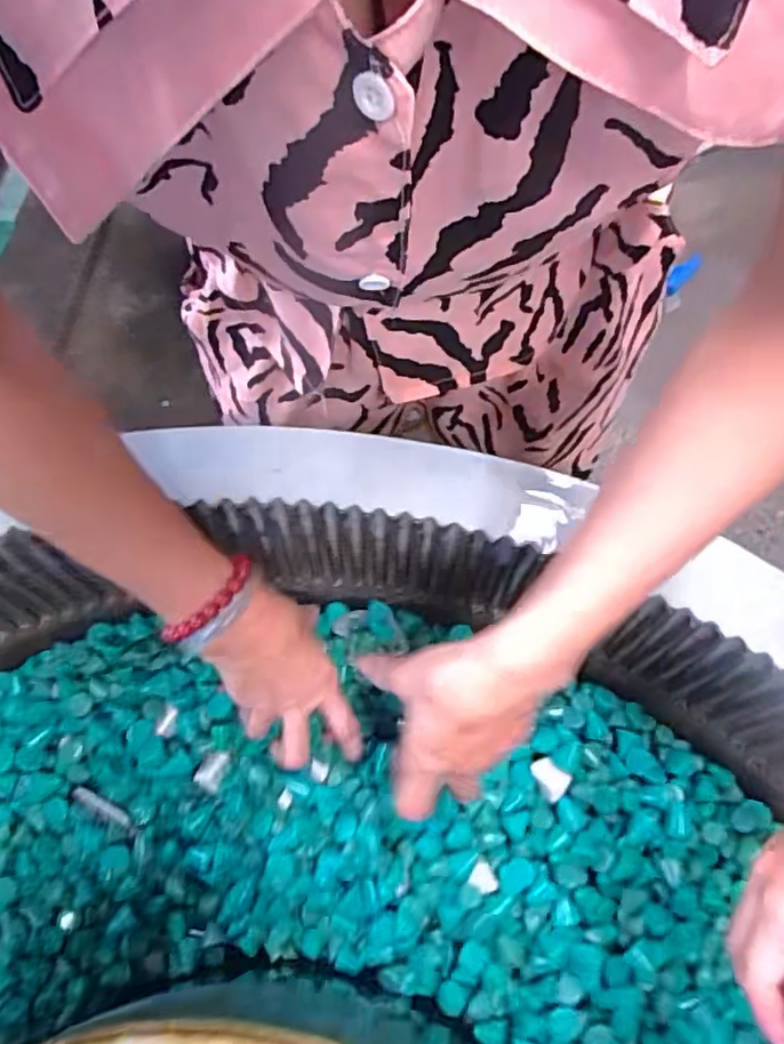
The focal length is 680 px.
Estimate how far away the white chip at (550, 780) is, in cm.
47.7
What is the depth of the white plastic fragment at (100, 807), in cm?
47.3
